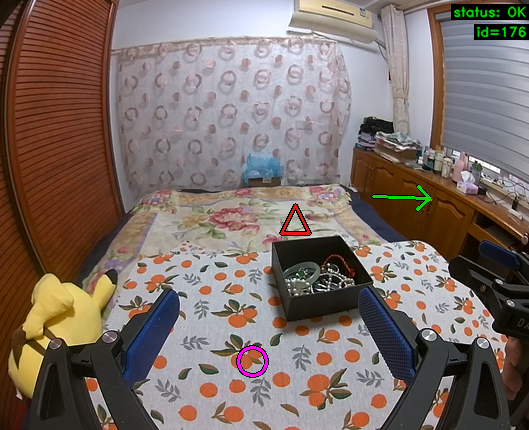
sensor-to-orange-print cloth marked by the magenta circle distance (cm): 24
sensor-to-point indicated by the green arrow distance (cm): 126
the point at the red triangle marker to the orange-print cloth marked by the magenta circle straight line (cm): 98
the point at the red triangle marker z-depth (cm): 119
